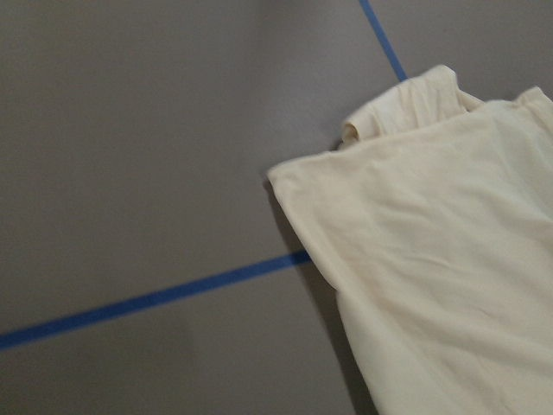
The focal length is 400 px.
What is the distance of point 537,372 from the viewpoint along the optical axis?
0.285 metres

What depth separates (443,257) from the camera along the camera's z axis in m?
0.305

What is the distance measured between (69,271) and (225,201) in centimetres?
11.6

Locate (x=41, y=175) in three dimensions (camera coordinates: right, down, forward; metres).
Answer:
(-0.169, -0.024, 0.287)

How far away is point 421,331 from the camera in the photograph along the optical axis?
0.925 feet

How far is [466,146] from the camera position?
347 mm

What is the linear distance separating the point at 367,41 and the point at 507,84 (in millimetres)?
147

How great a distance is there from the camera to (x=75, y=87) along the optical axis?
31.7 centimetres

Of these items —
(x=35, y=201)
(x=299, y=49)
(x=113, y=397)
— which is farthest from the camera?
(x=299, y=49)

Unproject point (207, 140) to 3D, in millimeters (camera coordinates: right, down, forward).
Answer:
(-55, -55, 320)

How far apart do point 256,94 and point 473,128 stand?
198 millimetres

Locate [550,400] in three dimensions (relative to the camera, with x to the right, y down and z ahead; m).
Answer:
(0.193, 0.134, 0.280)

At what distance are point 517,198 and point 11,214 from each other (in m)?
0.386

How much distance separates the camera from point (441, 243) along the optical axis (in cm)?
30.7

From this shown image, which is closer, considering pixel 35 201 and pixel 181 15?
pixel 35 201

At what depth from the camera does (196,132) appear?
32.0cm

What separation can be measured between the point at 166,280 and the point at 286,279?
84 mm

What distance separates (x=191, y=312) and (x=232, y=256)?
0.157 ft

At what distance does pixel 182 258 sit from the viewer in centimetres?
28.3

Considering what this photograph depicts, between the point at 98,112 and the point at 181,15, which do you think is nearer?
the point at 98,112

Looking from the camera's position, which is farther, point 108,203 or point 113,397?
point 108,203

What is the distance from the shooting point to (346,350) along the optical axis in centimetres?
27.9

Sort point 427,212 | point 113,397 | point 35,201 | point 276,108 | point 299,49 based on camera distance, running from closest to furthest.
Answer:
1. point 113,397
2. point 35,201
3. point 427,212
4. point 276,108
5. point 299,49
